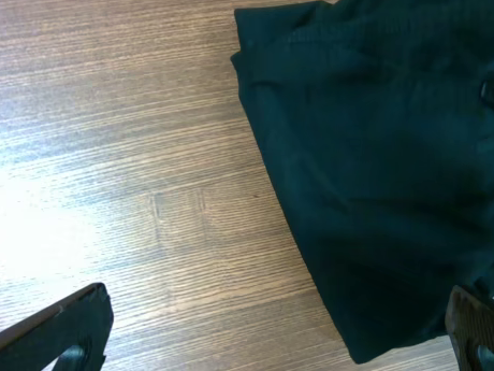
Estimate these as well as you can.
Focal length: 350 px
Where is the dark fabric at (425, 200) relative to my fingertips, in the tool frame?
right 12.6 cm; down 7.9 cm; forward 19.3 cm

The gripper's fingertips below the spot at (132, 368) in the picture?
no

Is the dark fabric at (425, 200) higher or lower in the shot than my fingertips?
higher

